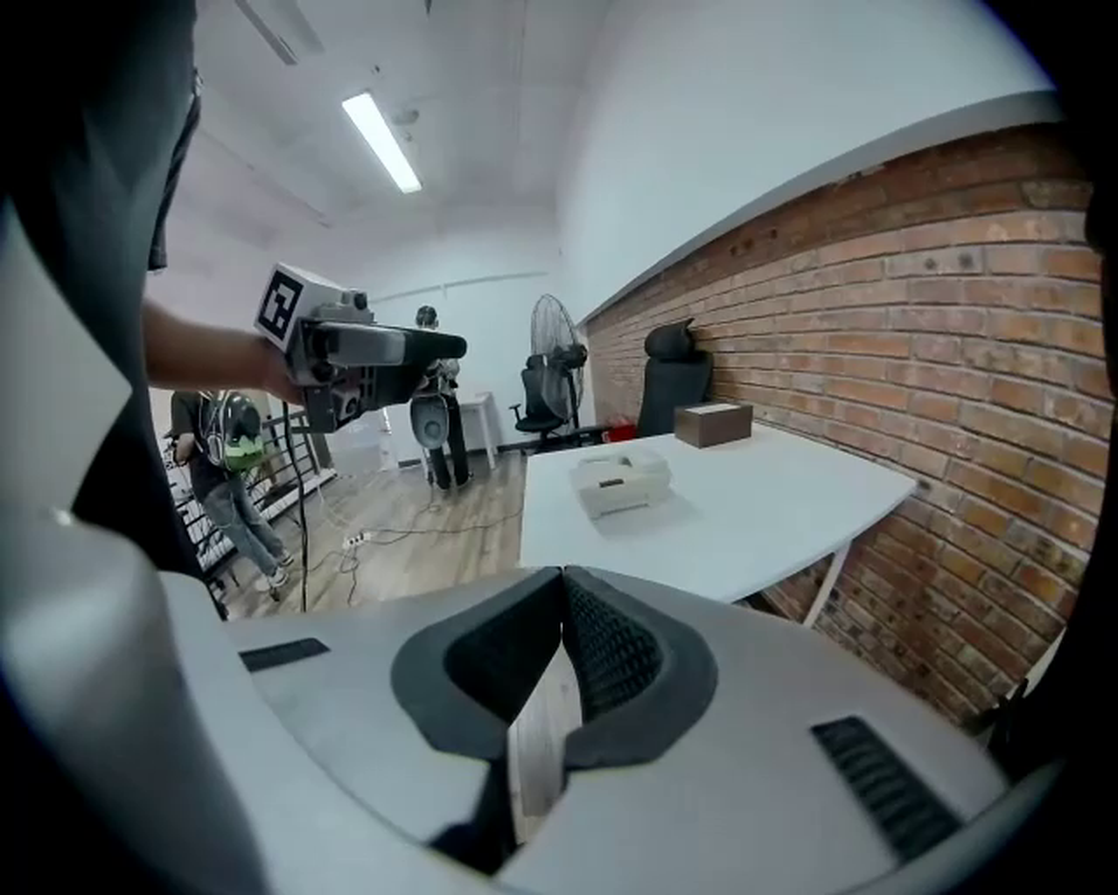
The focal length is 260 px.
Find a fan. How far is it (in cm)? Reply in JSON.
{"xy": [556, 343], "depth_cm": 165.9}
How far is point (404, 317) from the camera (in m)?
2.90
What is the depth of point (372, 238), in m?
2.55
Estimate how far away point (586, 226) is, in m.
1.89
